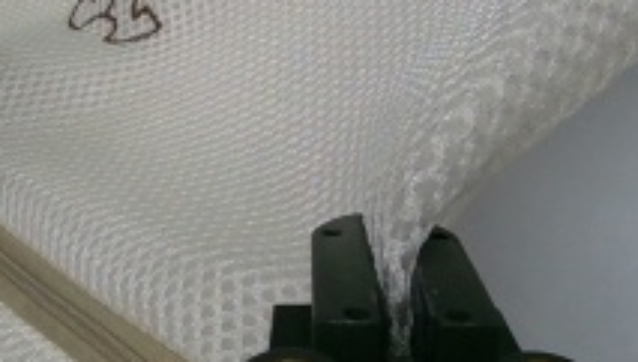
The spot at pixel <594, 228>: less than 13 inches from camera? Yes
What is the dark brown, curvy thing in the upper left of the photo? It is a hand-drawn-looking marking made of dark looping lines.
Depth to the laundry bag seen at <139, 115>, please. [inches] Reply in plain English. It's roughly 8.0 inches from the lens.
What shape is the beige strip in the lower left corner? It is a long, narrow band running diagonally.
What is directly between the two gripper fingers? A bunched-up fold of white mesh fabric is between the gripper fingers.
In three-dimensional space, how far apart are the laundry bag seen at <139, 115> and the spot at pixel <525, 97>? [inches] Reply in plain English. Approximately 5.1 inches.
